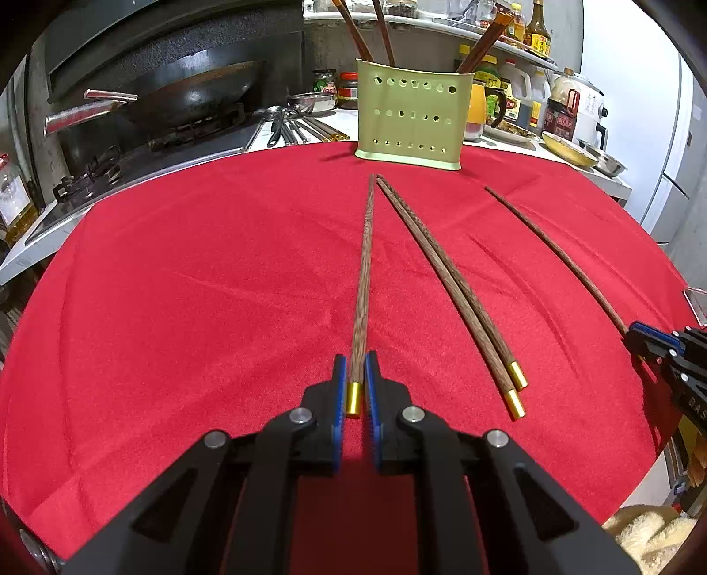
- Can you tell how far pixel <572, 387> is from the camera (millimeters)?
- 116 mm
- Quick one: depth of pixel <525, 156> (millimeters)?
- 398 mm
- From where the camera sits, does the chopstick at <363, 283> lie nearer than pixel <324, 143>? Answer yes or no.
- yes
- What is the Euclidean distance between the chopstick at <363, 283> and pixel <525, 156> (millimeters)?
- 481 mm
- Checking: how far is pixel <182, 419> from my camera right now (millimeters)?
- 108 mm
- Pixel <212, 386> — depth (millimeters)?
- 122 mm
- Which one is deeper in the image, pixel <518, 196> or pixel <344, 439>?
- pixel <518, 196>
